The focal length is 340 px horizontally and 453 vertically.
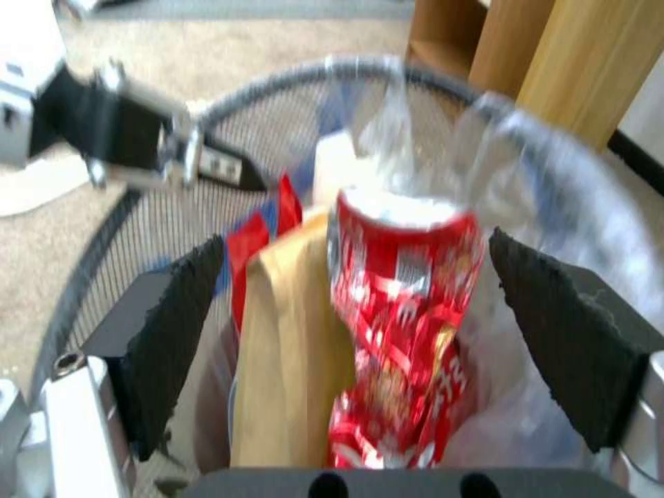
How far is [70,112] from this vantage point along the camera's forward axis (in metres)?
0.16

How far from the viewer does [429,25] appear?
48.01 inches

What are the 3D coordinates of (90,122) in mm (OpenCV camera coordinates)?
(-114, -45, 158)

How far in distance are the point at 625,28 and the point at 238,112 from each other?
1009mm

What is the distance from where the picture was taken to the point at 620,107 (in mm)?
948

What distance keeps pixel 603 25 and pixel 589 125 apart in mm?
244

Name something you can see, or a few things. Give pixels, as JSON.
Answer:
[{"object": "tan paper packet", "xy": [291, 360]}, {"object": "crushed red can", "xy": [402, 311]}]

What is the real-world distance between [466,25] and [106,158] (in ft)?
4.52

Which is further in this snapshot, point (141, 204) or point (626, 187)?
point (626, 187)

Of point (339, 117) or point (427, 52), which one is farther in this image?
point (427, 52)

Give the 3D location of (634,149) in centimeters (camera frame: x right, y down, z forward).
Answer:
(94.6, -23.8, 105.3)

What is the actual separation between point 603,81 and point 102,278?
1137 mm

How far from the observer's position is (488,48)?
0.94m

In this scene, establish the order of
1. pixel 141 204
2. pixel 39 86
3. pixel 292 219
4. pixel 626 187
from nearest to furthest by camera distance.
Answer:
pixel 39 86 < pixel 141 204 < pixel 292 219 < pixel 626 187

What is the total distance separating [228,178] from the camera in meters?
0.23

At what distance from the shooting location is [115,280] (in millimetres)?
189

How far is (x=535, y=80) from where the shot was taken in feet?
2.67

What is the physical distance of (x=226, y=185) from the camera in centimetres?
23.3
